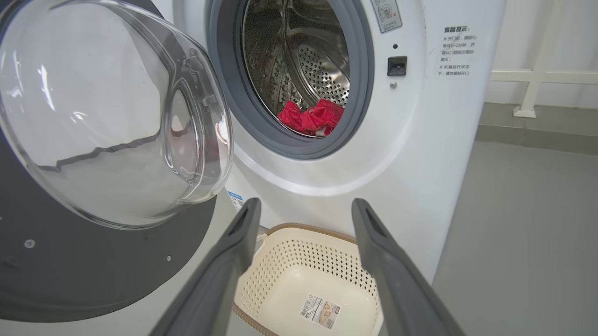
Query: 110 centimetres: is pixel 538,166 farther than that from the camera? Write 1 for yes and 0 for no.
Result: 0
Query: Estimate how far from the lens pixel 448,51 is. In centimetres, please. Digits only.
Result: 23.2
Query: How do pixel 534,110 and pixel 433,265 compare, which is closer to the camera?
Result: pixel 433,265
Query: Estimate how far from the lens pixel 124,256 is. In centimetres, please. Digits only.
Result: 26.8
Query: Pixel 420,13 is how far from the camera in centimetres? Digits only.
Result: 23.9
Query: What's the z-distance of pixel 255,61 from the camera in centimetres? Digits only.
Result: 56.8
